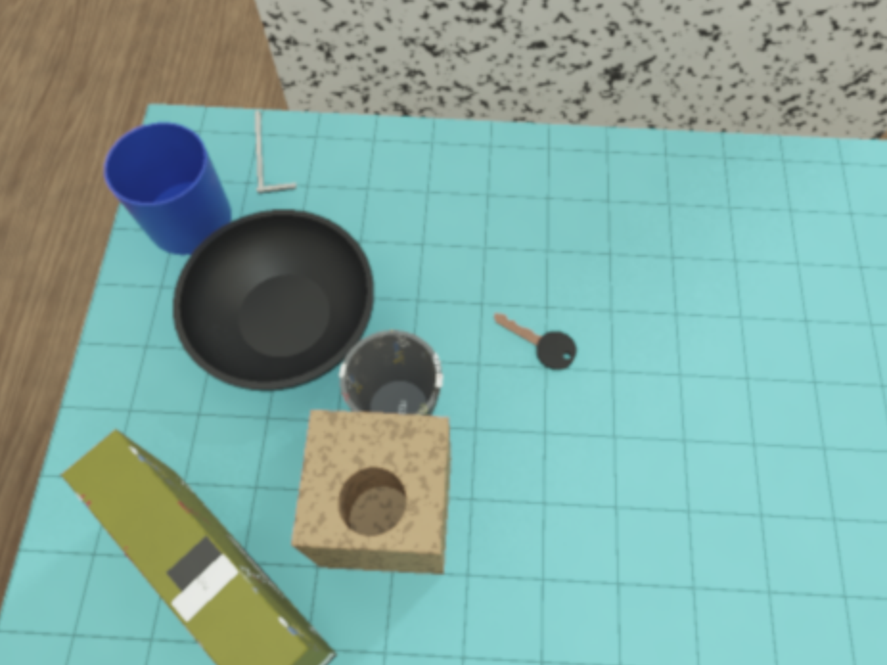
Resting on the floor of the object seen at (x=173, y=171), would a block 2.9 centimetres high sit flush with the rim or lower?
yep
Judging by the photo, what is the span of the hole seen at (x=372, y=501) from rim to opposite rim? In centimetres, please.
2.9
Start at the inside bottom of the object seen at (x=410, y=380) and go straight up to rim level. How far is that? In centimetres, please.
4.9
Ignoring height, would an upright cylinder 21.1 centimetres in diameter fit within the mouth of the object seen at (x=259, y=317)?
nope
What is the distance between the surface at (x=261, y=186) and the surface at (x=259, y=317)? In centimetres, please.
8.8
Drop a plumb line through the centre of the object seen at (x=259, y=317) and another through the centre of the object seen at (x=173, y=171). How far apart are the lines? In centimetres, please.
9.2
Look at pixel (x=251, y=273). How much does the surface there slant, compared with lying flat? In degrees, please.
29
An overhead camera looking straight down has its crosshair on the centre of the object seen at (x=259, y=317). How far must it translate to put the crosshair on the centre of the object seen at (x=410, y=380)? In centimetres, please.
8.9
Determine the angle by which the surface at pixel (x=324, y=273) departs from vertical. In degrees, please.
60
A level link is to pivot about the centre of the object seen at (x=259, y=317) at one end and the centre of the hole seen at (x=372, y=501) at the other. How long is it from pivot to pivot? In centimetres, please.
13.6
